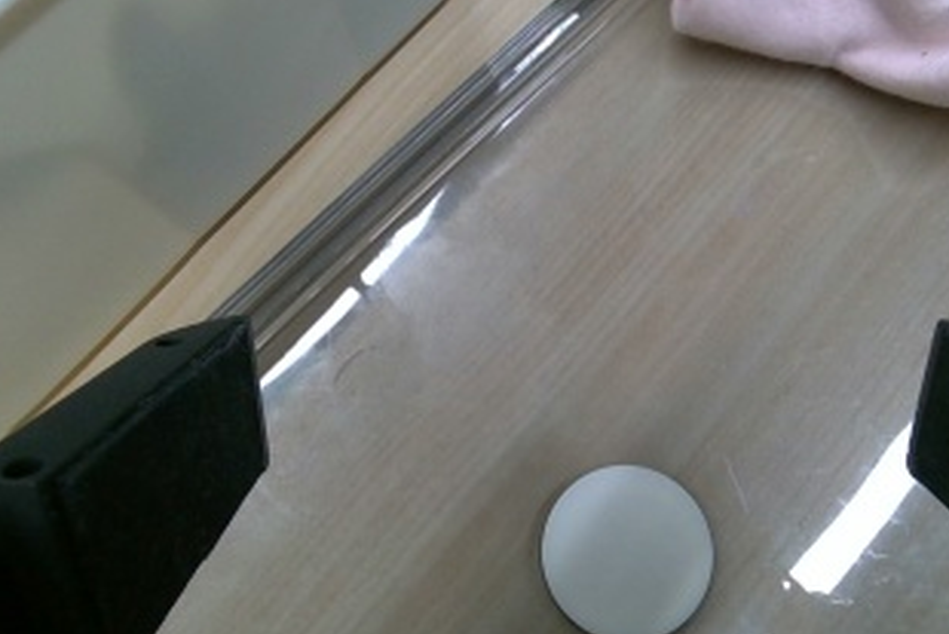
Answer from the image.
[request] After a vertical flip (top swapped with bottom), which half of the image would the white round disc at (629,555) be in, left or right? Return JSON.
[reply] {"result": "right"}
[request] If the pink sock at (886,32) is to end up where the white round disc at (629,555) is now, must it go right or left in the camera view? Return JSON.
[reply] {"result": "left"}
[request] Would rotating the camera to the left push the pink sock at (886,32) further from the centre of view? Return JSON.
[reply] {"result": "yes"}
